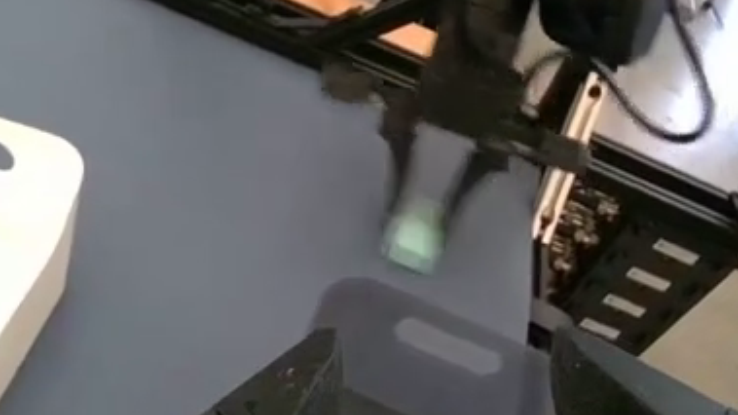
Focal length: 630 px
From the wrist camera view, how far is the teal block at (413, 242) from the fingertips? About 31.9 cm.
